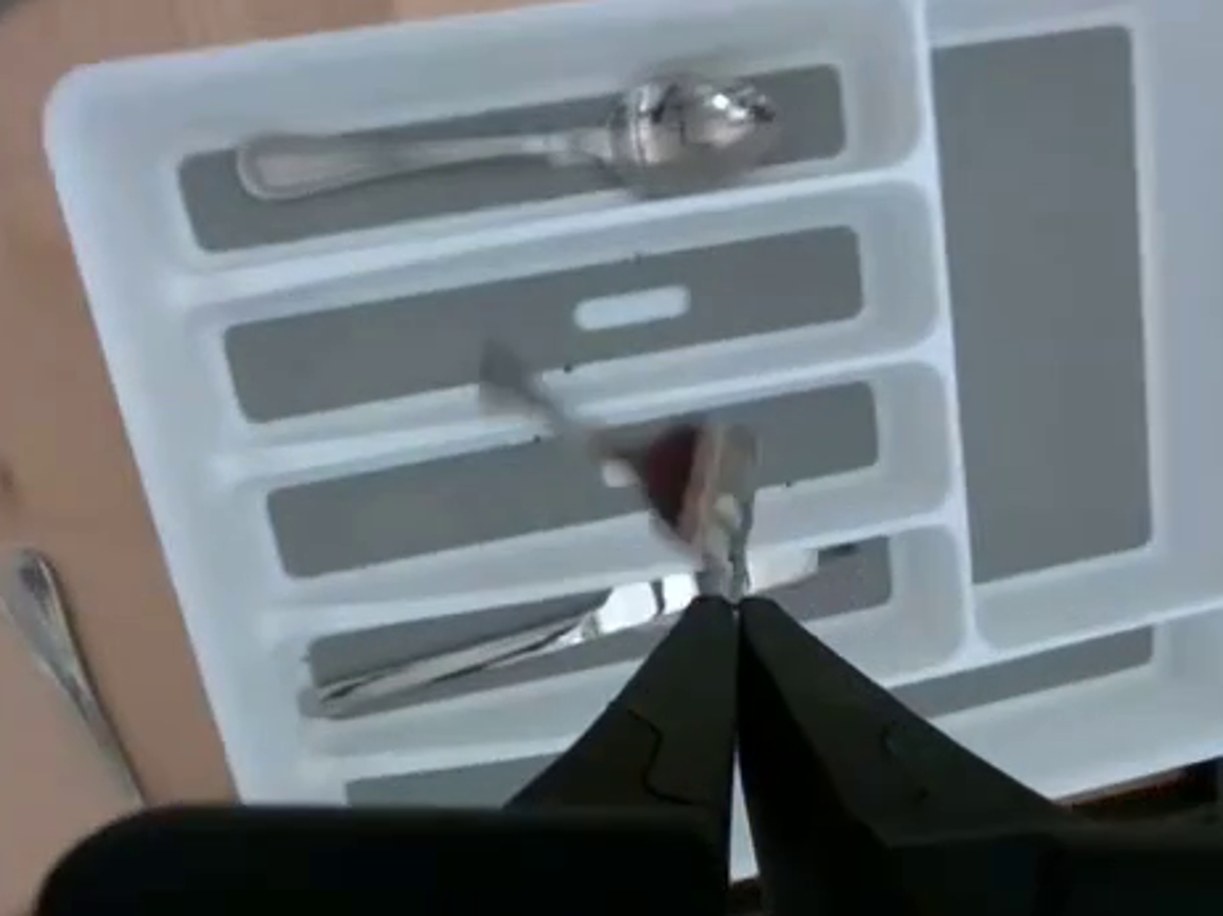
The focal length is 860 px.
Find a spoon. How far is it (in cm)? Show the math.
Pixel: (686, 133)
Edge pixels: (249, 194), (773, 120)
Span in pixels = sqrt((773 - 249)**2 + (194 - 120)**2) = 529 px
Actual span ~ 17.9 cm
Depth = focal length * actual span / span in pixels = 860 * 17.9 / 529 = 29.1 cm
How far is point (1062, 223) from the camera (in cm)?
33.1
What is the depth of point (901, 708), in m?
0.076
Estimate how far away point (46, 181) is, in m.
0.282
